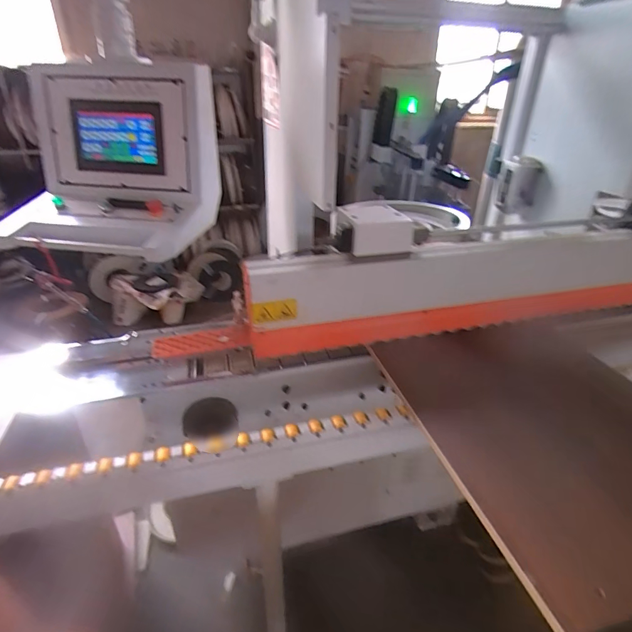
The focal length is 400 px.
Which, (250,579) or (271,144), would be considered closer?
(271,144)

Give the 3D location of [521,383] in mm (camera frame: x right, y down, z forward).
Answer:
(488, 159, 947)

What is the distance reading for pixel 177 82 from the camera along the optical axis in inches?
39.54

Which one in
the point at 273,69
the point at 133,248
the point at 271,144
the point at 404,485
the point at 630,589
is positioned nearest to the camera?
the point at 630,589

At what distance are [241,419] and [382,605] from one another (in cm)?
85.9

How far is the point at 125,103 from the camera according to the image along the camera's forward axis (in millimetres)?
1059

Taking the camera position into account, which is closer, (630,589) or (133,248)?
(630,589)

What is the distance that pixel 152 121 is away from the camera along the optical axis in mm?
1069

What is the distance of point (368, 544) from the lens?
1.525 metres

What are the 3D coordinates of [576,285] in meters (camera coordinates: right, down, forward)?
(0.806, -0.095, 1.221)

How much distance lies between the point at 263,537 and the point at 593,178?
1.618m

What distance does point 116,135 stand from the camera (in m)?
1.090

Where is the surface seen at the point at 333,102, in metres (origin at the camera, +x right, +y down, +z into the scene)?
(0.033, -0.410, 0.745)

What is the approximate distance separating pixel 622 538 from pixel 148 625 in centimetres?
137.4

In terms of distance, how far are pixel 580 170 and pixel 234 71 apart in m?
2.111

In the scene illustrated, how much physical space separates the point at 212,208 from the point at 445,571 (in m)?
1.433

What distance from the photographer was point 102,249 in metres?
0.996

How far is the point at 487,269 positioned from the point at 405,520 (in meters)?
1.025

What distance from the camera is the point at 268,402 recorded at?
3.401 ft

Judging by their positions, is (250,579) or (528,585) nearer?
(528,585)

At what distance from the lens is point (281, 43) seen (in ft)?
3.165

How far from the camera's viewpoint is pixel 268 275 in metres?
0.895

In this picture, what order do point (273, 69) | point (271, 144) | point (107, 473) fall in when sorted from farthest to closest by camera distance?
point (271, 144), point (273, 69), point (107, 473)
